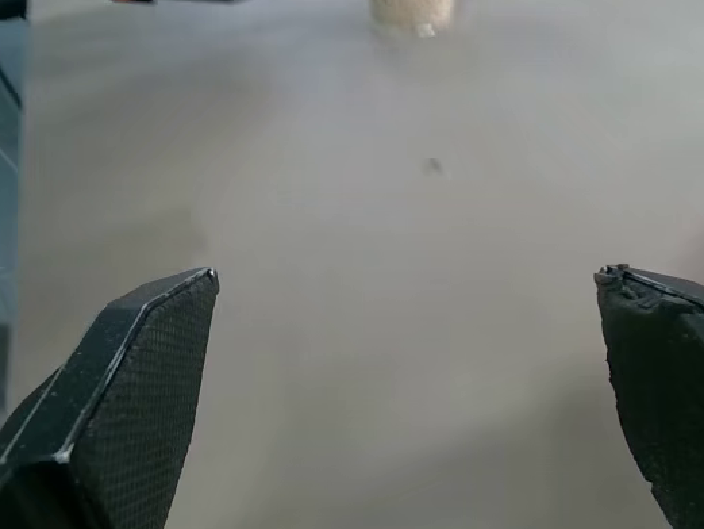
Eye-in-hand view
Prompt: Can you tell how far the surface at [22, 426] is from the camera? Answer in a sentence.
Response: In camera coordinates, the surface at [22, 426] has a depth of 6.2 centimeters.

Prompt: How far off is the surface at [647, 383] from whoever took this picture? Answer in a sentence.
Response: The distance between the lens and the surface at [647, 383] is 8.1 centimeters.

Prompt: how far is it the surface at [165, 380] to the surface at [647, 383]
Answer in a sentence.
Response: As the crow flies, the surface at [165, 380] to the surface at [647, 383] is 7.0 centimeters.

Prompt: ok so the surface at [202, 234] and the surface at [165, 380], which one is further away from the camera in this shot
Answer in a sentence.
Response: When the surface at [202, 234] and the surface at [165, 380] are compared by camera distance, the farther is the surface at [202, 234].

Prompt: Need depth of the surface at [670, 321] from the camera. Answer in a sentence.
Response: By my estimate, the surface at [670, 321] is 7.2 centimeters from the camera.

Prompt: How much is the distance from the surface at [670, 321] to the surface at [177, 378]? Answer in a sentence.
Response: The direct distance between the surface at [670, 321] and the surface at [177, 378] works out to 6.9 centimeters.

